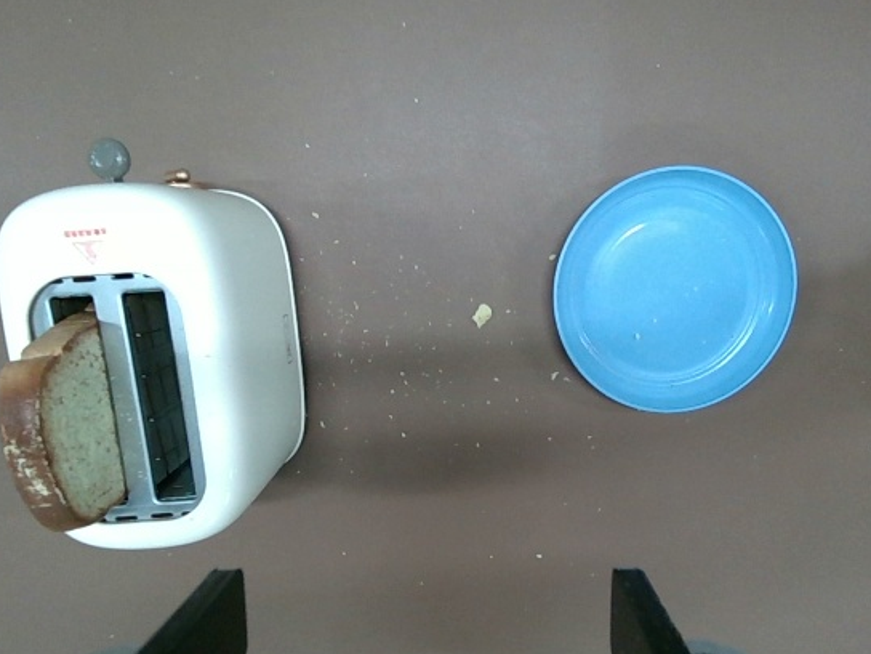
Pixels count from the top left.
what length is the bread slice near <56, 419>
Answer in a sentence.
The length of the bread slice near <56, 419> is about 10.2 cm.
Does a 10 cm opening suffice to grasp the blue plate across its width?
no
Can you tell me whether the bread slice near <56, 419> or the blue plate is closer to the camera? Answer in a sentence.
The bread slice near <56, 419> and the blue plate differ in depth, and the closer of them is the bread slice.
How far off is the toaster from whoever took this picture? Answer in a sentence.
In this image, the depth of the toaster is roughly 34.9 cm.
